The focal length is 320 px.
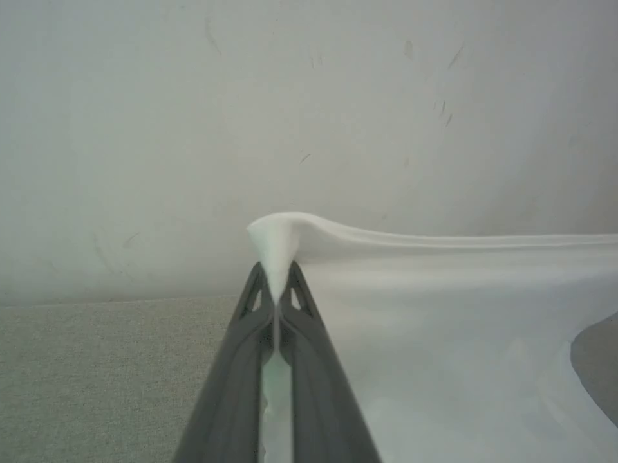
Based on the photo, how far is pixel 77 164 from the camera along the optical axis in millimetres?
300

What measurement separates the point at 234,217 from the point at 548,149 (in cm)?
45.9

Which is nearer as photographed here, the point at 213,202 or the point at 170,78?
the point at 170,78

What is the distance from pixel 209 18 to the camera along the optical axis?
254 mm

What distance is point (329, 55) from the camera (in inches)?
11.89

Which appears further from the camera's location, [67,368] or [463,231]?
[463,231]

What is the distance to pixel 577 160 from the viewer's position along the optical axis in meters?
0.50

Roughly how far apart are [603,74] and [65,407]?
677mm

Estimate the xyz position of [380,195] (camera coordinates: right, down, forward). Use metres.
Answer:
(0.097, -0.049, 0.439)

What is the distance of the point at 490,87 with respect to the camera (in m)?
0.38

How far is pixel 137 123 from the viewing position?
0.956ft

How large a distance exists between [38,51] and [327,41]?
249 millimetres

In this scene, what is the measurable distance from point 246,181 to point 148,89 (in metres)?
0.14

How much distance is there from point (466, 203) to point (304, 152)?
0.931 feet

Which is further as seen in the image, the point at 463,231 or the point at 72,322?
the point at 463,231

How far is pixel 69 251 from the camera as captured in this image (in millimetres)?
362

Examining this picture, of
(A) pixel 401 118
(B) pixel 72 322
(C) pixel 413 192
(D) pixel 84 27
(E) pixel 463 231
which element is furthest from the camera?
(E) pixel 463 231

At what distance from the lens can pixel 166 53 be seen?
261mm

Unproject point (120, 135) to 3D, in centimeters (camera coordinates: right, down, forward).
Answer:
(-18.6, -9.5, 29.4)

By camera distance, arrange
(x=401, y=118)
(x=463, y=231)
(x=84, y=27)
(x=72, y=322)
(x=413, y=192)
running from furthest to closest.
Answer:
(x=463, y=231)
(x=413, y=192)
(x=401, y=118)
(x=72, y=322)
(x=84, y=27)

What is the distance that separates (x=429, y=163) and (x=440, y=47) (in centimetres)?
14.3

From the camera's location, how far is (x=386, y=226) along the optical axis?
48.2cm

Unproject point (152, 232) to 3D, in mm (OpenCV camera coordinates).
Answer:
(-193, 1, 376)
